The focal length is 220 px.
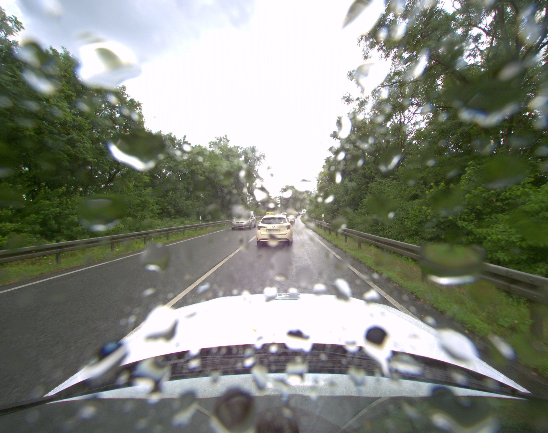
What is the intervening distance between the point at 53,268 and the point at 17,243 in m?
3.15

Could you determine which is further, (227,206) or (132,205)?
(227,206)

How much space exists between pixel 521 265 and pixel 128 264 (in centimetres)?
953

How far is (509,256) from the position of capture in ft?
13.3

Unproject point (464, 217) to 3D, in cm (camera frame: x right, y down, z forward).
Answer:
(505, 3, 557)

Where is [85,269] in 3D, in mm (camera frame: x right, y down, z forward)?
(-5366, 1482, 6334)

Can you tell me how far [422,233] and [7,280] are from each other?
11700mm

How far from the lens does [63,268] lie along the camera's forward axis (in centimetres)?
642

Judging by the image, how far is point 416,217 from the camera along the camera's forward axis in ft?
25.8

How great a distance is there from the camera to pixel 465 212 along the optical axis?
6114 millimetres

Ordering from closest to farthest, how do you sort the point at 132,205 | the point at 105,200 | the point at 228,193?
1. the point at 105,200
2. the point at 132,205
3. the point at 228,193

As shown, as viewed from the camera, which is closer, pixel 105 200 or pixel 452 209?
pixel 452 209

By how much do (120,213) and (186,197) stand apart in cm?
964

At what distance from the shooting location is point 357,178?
18.3 meters

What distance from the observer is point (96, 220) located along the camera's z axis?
10540 mm

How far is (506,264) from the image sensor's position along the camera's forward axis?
412cm

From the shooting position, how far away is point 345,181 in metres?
19.3

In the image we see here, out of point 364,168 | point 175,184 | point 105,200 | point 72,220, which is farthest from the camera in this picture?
point 175,184

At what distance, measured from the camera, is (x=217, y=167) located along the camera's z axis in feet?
84.8

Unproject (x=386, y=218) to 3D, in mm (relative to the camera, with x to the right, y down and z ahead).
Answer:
(4606, 62, 8683)

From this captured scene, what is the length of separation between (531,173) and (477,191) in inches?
171

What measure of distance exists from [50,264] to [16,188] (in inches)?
169

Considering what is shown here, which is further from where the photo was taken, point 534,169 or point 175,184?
point 175,184
